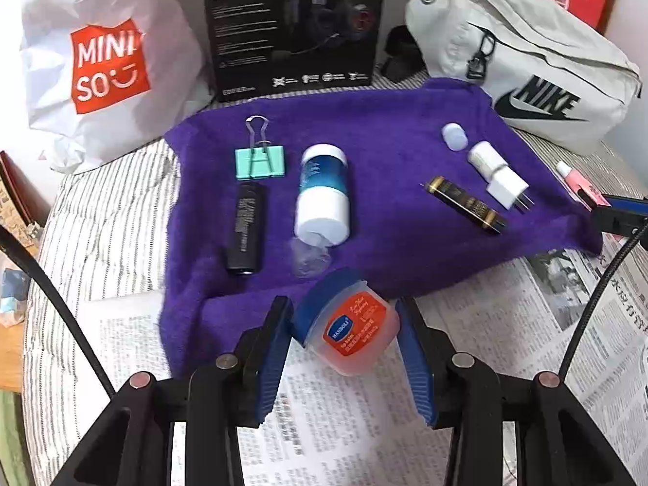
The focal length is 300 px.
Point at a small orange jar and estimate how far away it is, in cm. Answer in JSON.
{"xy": [353, 331], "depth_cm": 10.2}
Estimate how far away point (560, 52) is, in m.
0.269
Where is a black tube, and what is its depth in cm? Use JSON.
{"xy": [246, 228], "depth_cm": 20.8}
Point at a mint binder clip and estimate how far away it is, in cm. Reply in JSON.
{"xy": [260, 168], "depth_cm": 24.9}
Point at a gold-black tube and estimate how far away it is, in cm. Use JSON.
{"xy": [465, 204], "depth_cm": 23.8}
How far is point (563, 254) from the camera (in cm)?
23.1
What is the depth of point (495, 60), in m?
0.282
